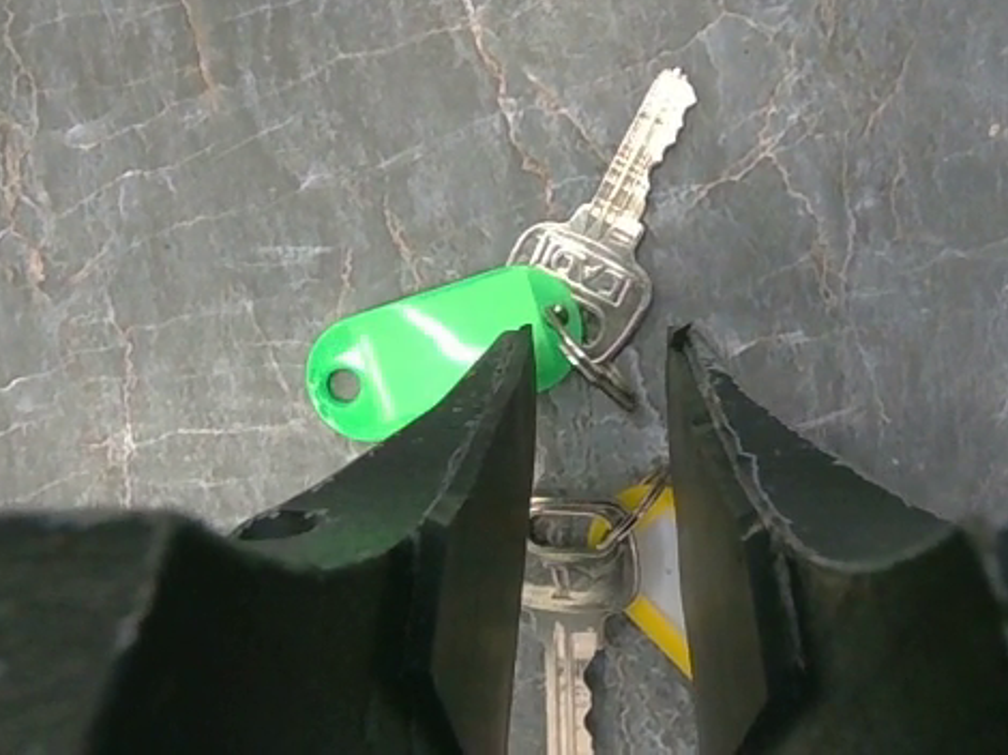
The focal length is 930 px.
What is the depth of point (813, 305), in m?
0.160
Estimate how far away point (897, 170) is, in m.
0.160
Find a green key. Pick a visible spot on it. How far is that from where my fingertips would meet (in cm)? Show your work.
Where the fingertips would meet: at (598, 348), depth ≈ 15.0 cm
Green key: at (395, 357), depth ≈ 15.6 cm
Forward = object depth - fingertip depth = 15.6 - 15.0 = 0.6 cm
Right of the fingertips ≈ -3.4 cm
Down from the fingertips ≈ 0.2 cm
Total distance = √(forward² + right² + down²) = √(0.6² + (-3.4)² + 0.2²) = 3.5 cm
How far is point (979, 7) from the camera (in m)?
0.161
